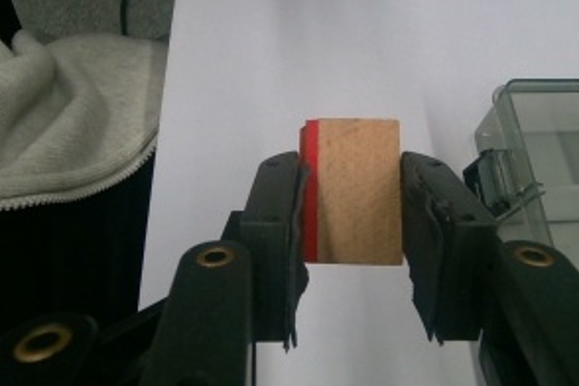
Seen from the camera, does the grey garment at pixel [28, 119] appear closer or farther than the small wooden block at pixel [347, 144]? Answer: farther
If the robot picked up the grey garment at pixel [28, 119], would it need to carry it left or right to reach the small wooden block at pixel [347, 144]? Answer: right
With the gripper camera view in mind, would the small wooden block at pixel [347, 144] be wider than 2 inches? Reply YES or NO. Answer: NO
